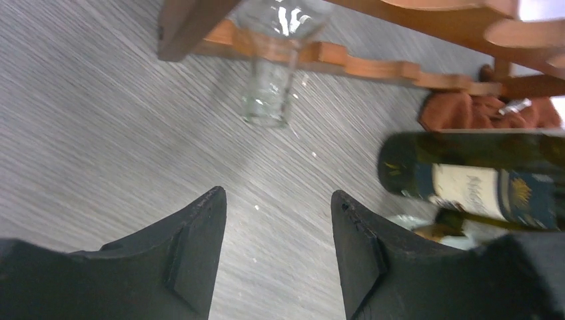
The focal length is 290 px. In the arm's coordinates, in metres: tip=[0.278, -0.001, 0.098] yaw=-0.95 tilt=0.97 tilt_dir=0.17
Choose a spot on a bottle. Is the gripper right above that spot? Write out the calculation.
Bottle: pixel (489, 173)
Going straight down, the gripper lands at: (218, 182)
Gap right in the picture: about 0.174 m
Gap up in the picture: about 0.007 m
Picture right, in the arm's axes = (cos(yaw), sin(yaw)) = (cos(-0.95), sin(-0.95)) = (0.582, -0.813)
Picture up, in the arm's axes = (-sin(yaw), cos(yaw)) = (0.813, 0.582)
Move = gap right * picture right + gap up * picture up = 0.174 * (0.582, -0.813) + 0.007 * (0.813, 0.582) = (0.107, -0.137) m
Target = tip + move = (0.278, -0.001) + (0.107, -0.137) = (0.385, -0.138) m
Distance to move = sqrt(0.107^2 + (-0.137)^2) = 0.174 m
Lined up (within 0.02 m)? 0.174 >= 0.02, so no
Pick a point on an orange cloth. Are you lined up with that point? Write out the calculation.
Orange cloth: pixel (454, 110)
Going straight down, the gripper lands at: (218, 182)
Gap right in the picture: about 0.285 m
Gap up in the picture: about 0.074 m
Picture right, in the arm's axes = (cos(yaw), sin(yaw)) = (cos(-0.95), sin(-0.95)) = (0.582, -0.813)
Picture up, in the arm's axes = (-sin(yaw), cos(yaw)) = (0.813, 0.582)
Move = gap right * picture right + gap up * picture up = 0.285 * (0.582, -0.813) + 0.074 * (0.813, 0.582) = (0.226, -0.189) m
Target = tip + move = (0.278, -0.001) + (0.226, -0.189) = (0.504, -0.190) m
Distance to move = sqrt(0.226^2 + (-0.189)^2) = 0.295 m
Lined up (within 0.02 m)? 0.295 >= 0.02, so no
